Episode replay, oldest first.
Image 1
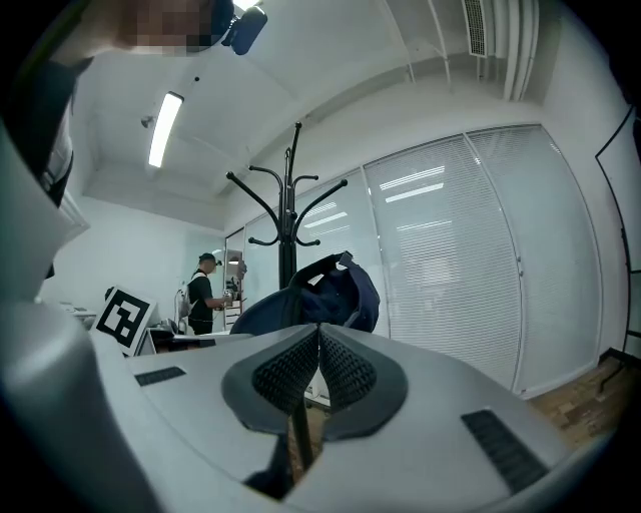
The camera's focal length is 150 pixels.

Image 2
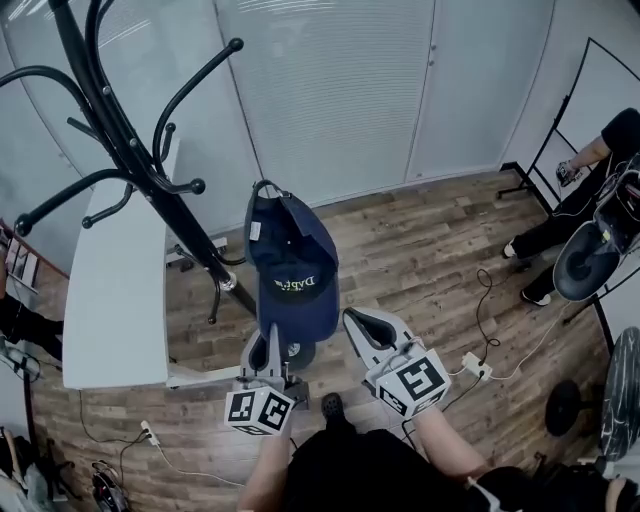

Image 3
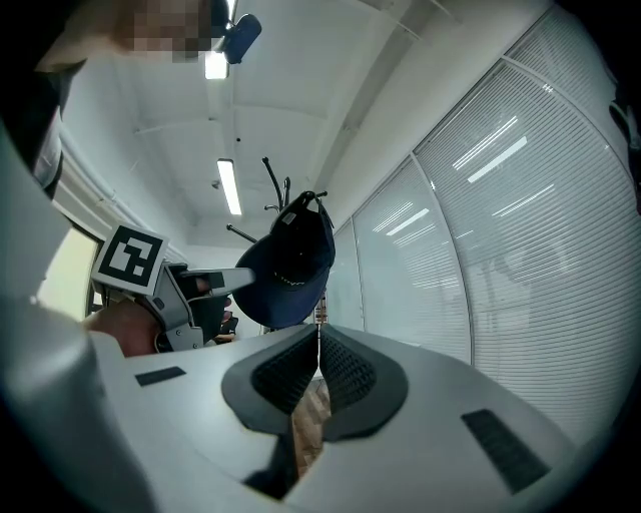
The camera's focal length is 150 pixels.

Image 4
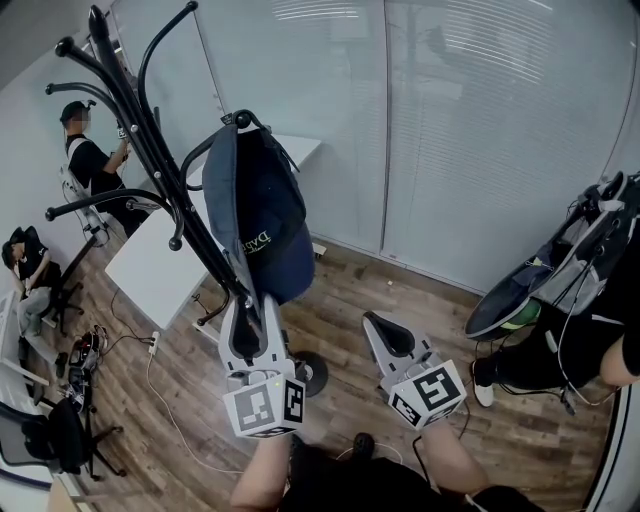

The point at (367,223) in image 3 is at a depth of 1.64 meters.
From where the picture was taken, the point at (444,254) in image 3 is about 0.82 meters away.
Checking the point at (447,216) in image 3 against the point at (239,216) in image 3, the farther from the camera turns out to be the point at (239,216) in image 3.
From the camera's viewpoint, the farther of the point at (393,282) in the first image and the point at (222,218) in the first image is the point at (222,218) in the first image.
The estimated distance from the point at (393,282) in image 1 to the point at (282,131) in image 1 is 2.43 meters.
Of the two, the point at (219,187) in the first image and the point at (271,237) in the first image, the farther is the point at (219,187) in the first image.
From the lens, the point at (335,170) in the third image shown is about 2.49 meters away.
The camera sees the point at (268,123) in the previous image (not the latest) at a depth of 1.59 meters.
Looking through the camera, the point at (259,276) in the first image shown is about 2.08 meters away.
